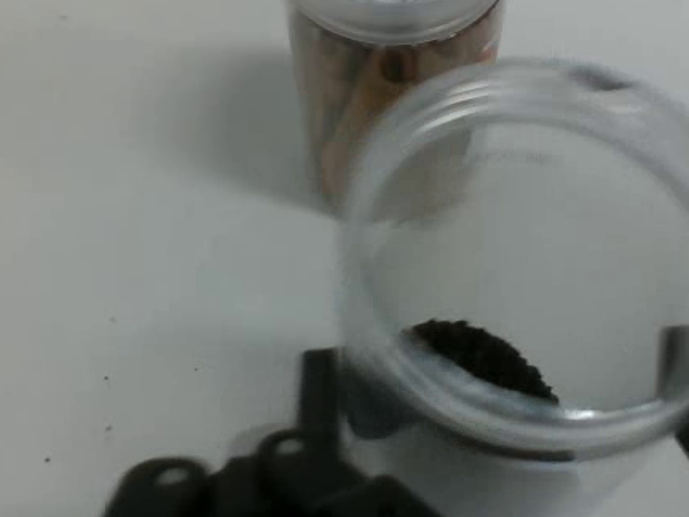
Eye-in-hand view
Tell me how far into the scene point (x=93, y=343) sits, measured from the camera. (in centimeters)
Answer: Roughly 32.9 cm.
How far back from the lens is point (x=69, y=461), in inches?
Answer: The camera is 12.3 in from point (x=69, y=461).
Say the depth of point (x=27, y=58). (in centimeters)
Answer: Around 38.5 cm.
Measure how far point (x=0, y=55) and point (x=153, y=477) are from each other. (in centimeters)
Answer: Roughly 29.5 cm in a straight line.
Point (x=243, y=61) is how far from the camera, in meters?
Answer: Depth: 0.380 m.
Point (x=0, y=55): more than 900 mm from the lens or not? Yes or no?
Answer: no
